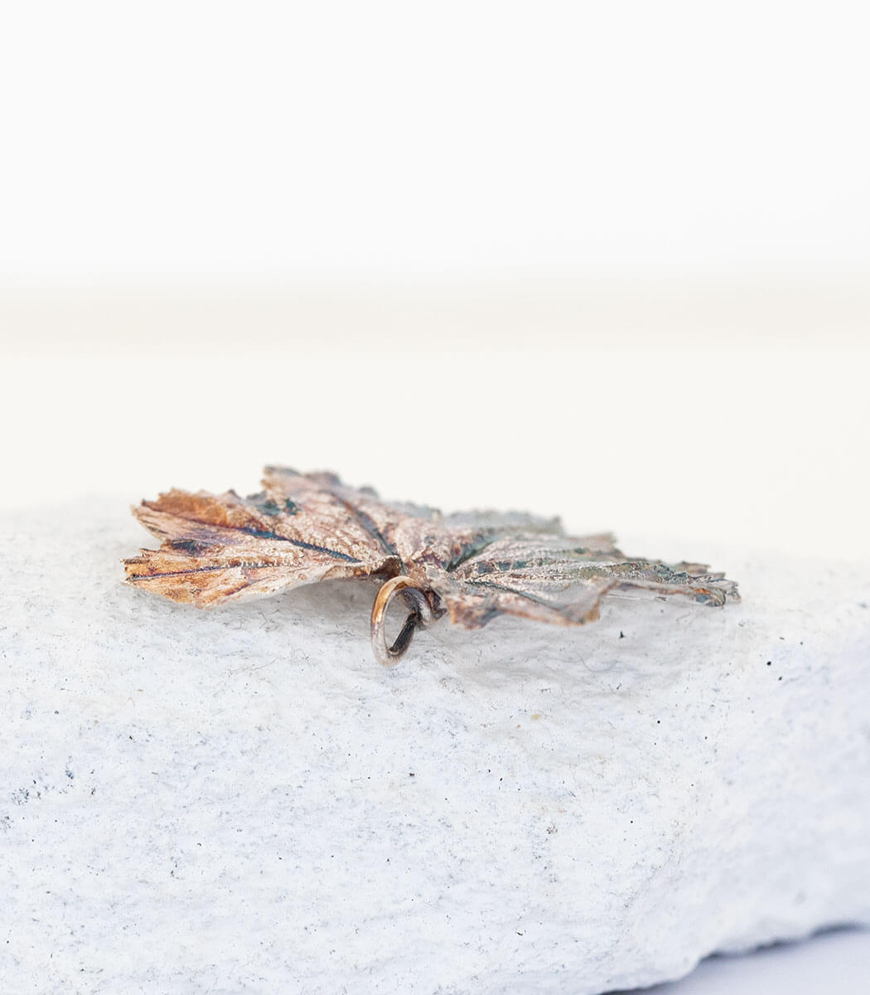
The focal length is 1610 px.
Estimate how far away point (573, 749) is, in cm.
10.6
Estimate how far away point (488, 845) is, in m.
0.10
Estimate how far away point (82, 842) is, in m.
0.10
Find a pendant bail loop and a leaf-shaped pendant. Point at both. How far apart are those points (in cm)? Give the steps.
Pendant bail loop: at (411, 622), depth ~ 10.6 cm
Leaf-shaped pendant: at (393, 551), depth ~ 11.1 cm
Difference across the image ~ 0.5 cm
Depth difference = 11.1 - 10.6 = 0.5 cm
Straight-line distance = sqrt(difference across the image**2 + depth difference**2) = sqrt(0.5**2 + 0.5**2) = 0.7 cm
